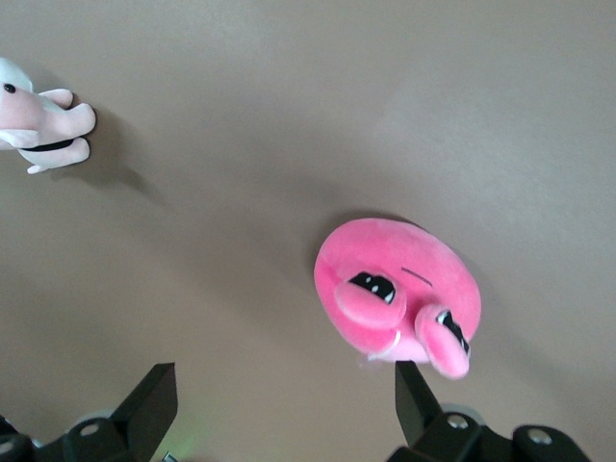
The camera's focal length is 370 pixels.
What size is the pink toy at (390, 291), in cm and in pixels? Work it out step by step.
Real size ≈ 18.3 cm
Edges: (315, 274), (479, 312)
Apparent size = √((479 - 315)² + (312 - 274)²) = 168 px
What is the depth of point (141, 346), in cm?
63.0
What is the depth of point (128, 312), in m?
0.624
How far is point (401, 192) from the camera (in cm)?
46.9
